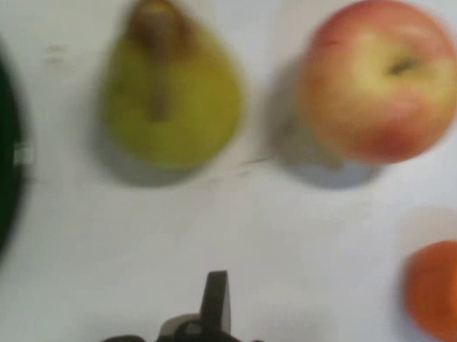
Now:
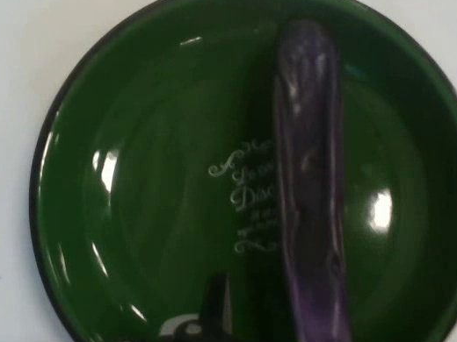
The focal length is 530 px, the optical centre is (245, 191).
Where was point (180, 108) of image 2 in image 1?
out of view
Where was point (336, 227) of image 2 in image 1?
out of view
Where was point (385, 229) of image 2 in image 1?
out of view
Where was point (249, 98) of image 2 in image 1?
out of view
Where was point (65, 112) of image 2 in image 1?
out of view
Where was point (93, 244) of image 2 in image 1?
out of view
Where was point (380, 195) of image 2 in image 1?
out of view
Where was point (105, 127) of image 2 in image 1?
out of view
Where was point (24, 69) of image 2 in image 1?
out of view
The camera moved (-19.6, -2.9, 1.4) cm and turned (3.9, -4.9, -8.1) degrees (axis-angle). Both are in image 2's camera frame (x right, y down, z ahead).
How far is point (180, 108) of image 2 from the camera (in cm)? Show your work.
Match in image 1: out of view, so can't triangulate
Depth by eye ≈ 29.0 cm
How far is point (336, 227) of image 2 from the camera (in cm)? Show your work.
Match in image 1: out of view, so can't triangulate
Depth by eye ≈ 24.6 cm
